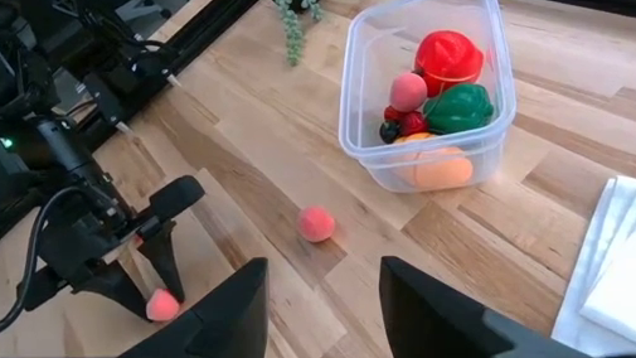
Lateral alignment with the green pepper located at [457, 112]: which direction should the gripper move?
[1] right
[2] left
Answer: 1
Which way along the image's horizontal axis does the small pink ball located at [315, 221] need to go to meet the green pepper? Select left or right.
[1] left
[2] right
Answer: 2
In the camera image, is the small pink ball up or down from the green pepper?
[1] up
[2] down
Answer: 2
